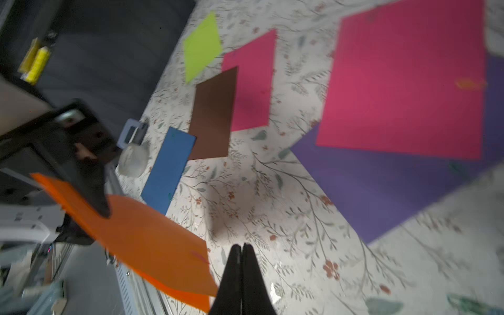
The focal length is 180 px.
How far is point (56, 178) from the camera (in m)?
0.14
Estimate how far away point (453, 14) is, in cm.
20.5
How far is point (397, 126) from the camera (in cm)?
20.7
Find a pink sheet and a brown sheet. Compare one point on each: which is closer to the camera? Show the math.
Pink sheet: pixel (252, 57), depth ≈ 39.3 cm
Brown sheet: pixel (214, 99), depth ≈ 43.4 cm
Depths: 39.3 < 43.4
Answer: pink sheet
